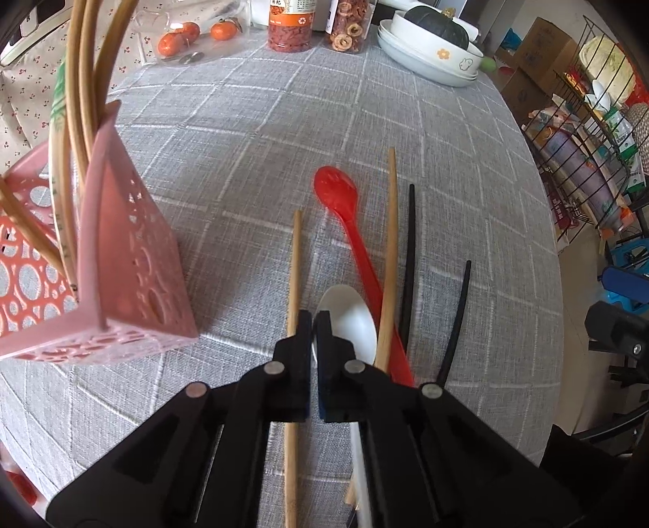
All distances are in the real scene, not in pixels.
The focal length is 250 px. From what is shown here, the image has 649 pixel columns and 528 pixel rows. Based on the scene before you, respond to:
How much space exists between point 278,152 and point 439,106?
21.9 cm

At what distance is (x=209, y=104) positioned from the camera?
0.185 m

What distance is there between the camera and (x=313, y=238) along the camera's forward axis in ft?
0.495

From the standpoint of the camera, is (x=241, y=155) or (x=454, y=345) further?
(x=241, y=155)

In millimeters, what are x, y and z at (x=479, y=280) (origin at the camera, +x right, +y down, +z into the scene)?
(126, 19, 158)

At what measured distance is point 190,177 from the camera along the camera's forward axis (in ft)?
0.506

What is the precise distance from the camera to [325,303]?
13.1cm

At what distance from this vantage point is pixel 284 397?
6.9cm

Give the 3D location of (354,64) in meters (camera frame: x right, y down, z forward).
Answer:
(0.051, -0.239, 0.243)

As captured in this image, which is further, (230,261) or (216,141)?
(216,141)

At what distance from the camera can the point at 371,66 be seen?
0.815 ft

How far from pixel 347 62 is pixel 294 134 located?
0.169 metres

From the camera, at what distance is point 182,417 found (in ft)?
0.167

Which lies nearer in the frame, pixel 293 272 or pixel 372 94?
pixel 293 272

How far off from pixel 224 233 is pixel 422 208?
0.139m

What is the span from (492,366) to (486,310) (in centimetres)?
4.4

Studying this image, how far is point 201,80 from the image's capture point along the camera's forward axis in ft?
0.654
